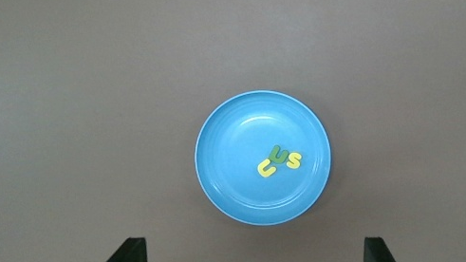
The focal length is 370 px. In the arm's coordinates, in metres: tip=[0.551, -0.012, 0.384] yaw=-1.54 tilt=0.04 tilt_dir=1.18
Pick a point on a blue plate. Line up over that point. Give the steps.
Blue plate: at (231, 177)
Where the gripper would land: (283, 129)
Offset right in the image ≈ -0.081 m
Offset up in the image ≈ -0.073 m
Image right, in the arm's axes = (cos(yaw), sin(yaw)) = (cos(-1.54), sin(-1.54)) = (0.031, -1.000)
Image up, in the arm's axes = (-sin(yaw), cos(yaw)) = (1.000, 0.031)
Move = offset right × image right + offset up × image up = -0.081 × (0.031, -1.000) + (-0.073) × (1.000, 0.031) = (-0.076, 0.079) m
New position = tip + move = (0.551, -0.012) + (-0.076, 0.079) = (0.475, 0.067) m
Length of the move = √((-0.076)² + 0.079²) = 0.110 m
Lined up already (within 0.02 m)? 0.110 ≥ 0.02, so no
